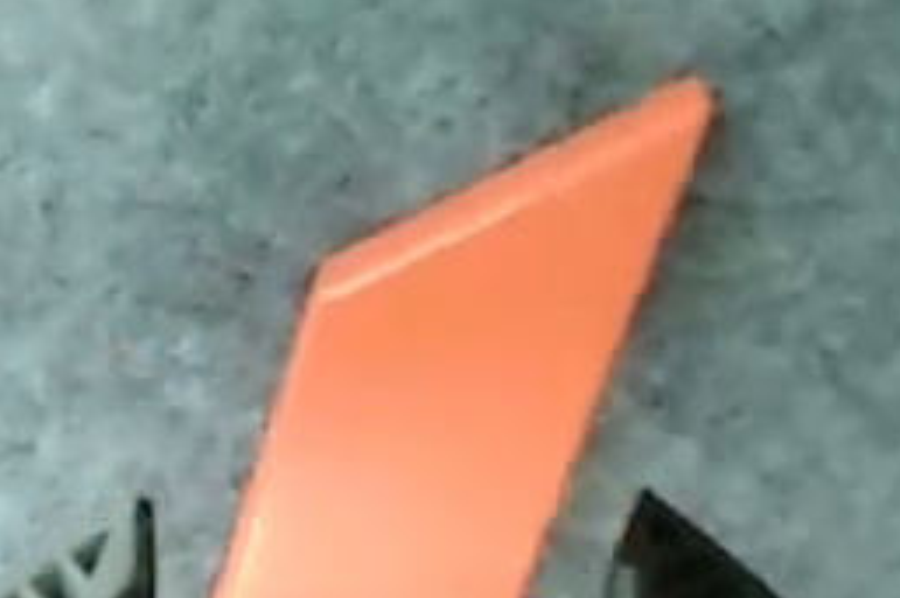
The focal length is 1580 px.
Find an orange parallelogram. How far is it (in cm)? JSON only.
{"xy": [460, 330], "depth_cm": 13.0}
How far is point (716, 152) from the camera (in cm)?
13.1
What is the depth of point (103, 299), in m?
0.14
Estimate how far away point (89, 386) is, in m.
0.14
